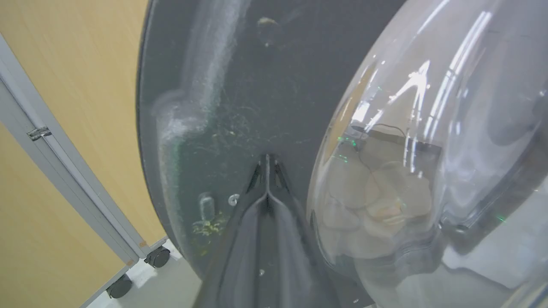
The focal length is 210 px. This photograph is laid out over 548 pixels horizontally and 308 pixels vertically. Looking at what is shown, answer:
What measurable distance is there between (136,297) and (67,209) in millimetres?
334

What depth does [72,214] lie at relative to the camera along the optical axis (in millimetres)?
388

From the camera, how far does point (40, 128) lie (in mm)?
308

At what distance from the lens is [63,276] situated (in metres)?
0.41

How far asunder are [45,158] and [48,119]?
6.9 centimetres

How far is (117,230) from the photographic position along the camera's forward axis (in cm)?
46.7

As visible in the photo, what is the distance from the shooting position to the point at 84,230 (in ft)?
1.36

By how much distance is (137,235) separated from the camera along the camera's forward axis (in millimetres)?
510

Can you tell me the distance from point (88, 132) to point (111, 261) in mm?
334

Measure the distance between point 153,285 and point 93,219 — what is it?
0.28 metres

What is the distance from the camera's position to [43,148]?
320 mm

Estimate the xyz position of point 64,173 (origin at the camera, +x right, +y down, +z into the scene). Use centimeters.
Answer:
(-36.5, 4.5, 35.4)

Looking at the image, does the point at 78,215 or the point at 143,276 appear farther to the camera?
the point at 143,276

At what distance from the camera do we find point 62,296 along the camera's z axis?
0.42 meters

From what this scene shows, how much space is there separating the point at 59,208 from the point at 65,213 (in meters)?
0.01

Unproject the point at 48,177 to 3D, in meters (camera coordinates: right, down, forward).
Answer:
(-0.380, 0.050, 0.339)

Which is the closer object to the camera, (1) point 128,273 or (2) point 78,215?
(2) point 78,215

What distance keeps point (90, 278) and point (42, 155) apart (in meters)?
0.33

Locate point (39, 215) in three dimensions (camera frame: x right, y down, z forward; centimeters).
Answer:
(-40.9, 11.8, 34.5)

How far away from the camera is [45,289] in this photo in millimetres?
385
